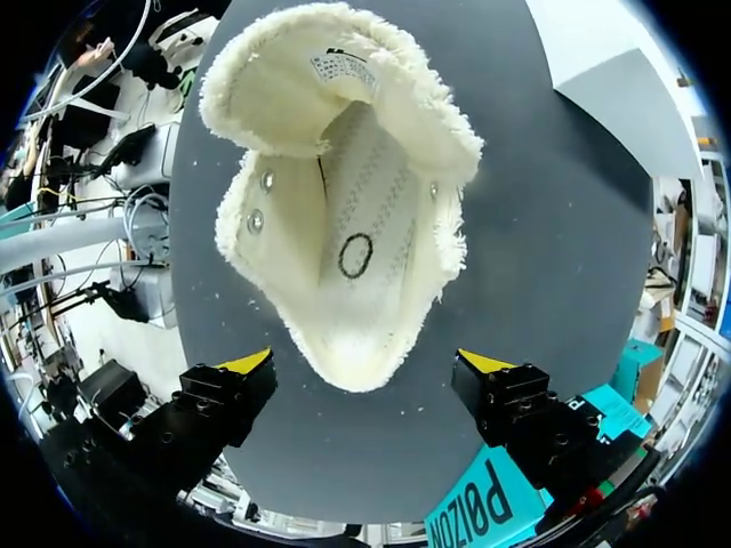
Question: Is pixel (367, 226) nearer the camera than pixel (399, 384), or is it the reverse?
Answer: Pixel (367, 226).

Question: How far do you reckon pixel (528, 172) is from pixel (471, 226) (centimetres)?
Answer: About 8.2 cm.

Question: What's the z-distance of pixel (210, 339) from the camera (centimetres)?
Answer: About 19.8 cm.

